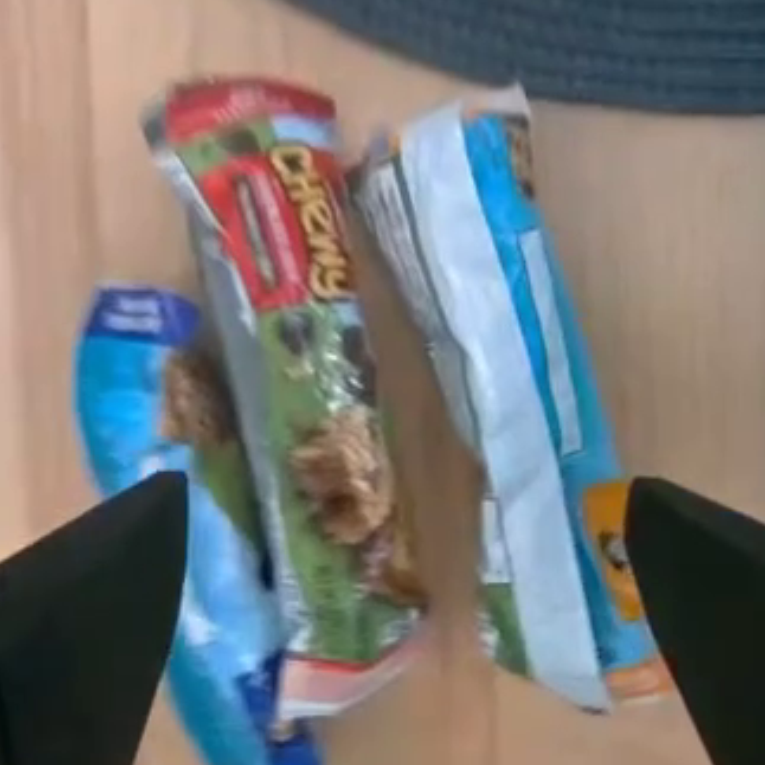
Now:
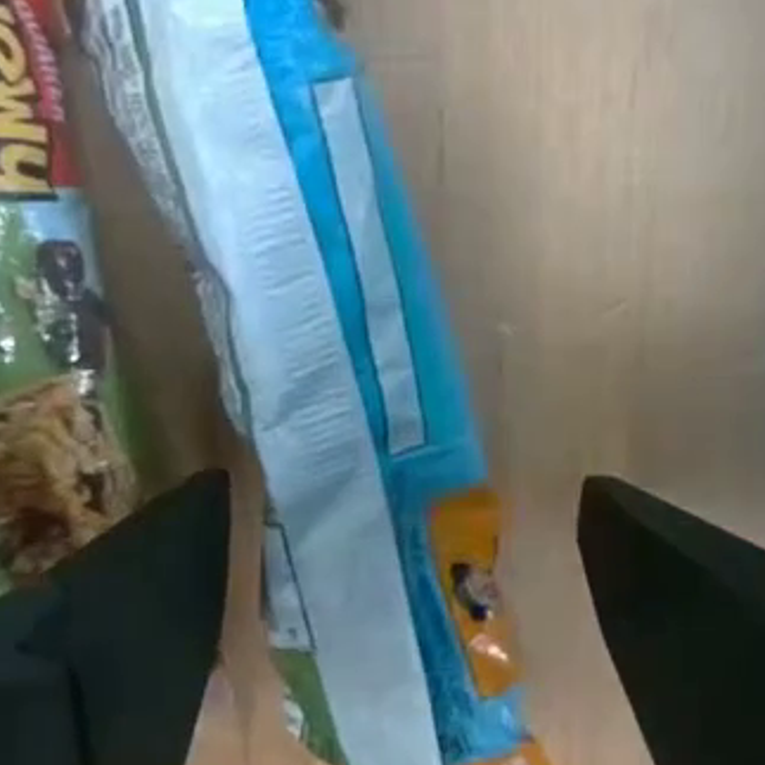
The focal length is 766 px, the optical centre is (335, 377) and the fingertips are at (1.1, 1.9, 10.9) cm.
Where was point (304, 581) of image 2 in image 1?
[509, 537]
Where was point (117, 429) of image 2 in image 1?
[383, 441]
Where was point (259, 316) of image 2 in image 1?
[486, 369]
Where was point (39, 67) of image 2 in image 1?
[338, 221]
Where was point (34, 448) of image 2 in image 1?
[339, 453]
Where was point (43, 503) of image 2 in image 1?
[344, 487]
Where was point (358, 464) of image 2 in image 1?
[544, 461]
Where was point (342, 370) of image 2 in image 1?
[534, 401]
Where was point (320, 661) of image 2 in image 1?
[517, 591]
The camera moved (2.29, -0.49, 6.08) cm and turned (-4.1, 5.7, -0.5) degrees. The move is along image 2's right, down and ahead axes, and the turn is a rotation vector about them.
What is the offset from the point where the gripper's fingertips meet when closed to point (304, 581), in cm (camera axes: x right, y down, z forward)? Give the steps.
In image 1: (509, 537)
Lens distortion: small
With the camera's turn undone = (509, 537) rotated by (4.1, -5.7, 0.5) degrees = (428, 479)
Shift in x = 428 - 304 = 124 px
Pixels from centre = 428 - 335 = 93 px
Depth = (focal length * move right - pixels from centre * move ahead) / shift = (766 * 2.29 - 93 * 6.08) / 124 = (1754.14 - 565.44) / 124 = 1188.7 / 124 = 9.6 cm
Right of the camera = (x - centre x) * depth / focal length = (304 - 335) * 9.6 / 766 = -0.4 cm
Down from the camera = (y - centre y) * depth / focal length = (581 - 377) * 9.6 / 766 = 2.6 cm
From the fingertips = (right, down, depth) - fingertips = (-0.4, 2.6, 9.6) - (1.1, 1.9, 10.9) = (-1.5, 0.7, -1.3) cm
Would closing now pinch that exact spot? yes
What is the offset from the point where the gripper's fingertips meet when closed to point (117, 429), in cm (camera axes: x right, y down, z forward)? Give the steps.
In image 1: (383, 441)
Lens distortion: small
With the camera's turn undone = (383, 441) rotated by (4.1, -5.7, 0.5) degrees = (306, 386)
Shift in x = 306 - 117 = 189 px
Pixels from centre = 306 - 335 = -29 px
Depth = (focal length * move right - pixels from centre * move ahead) / shift = (766 * 2.29 - (-29) * 6.08) / 189 = (1754.14 - (-176.32)) / 189 = 1930.46 / 189 = 10.2 cm
Right of the camera = (x - centre x) * depth / focal length = (117 - 335) * 10.2 / 766 = -2.9 cm
Down from the camera = (y - centre y) * depth / focal length = (429 - 377) * 10.2 / 766 = 0.7 cm
From the fingertips = (right, down, depth) - fingertips = (-2.9, 0.7, 10.2) - (1.1, 1.9, 10.9) = (-4.0, -1.2, -0.7) cm
Would closing now pinch that exact spot? maybe
